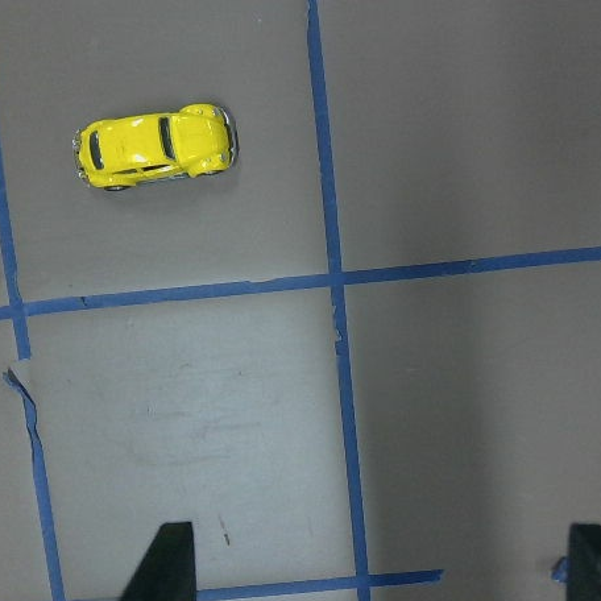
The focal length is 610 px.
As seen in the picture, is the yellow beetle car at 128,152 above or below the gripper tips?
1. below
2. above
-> 2.
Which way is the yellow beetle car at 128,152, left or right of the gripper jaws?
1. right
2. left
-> 2.
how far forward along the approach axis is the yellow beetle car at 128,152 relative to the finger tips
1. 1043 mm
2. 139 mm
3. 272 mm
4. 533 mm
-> 3.
